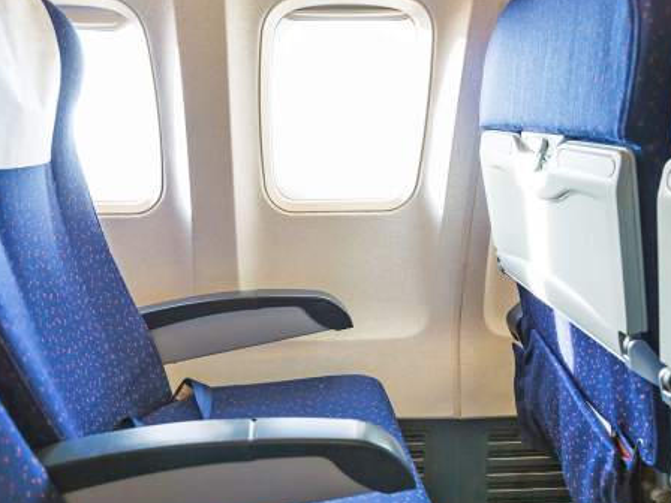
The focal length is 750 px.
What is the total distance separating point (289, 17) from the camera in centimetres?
199

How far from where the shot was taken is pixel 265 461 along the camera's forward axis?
1.04 m

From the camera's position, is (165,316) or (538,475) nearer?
(165,316)

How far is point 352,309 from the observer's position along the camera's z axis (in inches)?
91.7

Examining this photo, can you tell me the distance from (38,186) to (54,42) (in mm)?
255

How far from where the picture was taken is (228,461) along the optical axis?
3.39ft

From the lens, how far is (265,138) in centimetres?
210

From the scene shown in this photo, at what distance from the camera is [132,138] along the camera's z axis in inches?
83.8

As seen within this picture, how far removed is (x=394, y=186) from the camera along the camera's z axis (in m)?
2.29

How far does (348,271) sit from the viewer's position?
2285 millimetres

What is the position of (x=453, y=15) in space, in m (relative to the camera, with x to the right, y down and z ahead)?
(0.30, -0.60, 1.96)

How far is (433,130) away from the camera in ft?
7.03

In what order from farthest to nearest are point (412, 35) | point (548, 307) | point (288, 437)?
point (412, 35), point (548, 307), point (288, 437)

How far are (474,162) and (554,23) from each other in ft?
2.88

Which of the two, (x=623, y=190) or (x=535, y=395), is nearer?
(x=623, y=190)

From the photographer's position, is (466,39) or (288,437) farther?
(466,39)

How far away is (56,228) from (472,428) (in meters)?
1.47

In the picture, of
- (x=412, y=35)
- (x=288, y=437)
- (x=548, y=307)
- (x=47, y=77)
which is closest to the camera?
(x=288, y=437)

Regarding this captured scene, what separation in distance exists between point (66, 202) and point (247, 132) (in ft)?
2.22

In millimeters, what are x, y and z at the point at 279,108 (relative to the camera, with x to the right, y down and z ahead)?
(-160, -402, 2129)

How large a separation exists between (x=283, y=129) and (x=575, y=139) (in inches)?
42.5

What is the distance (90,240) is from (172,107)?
1.95 feet

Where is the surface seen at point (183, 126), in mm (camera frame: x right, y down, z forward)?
(-414, -340, 2032)
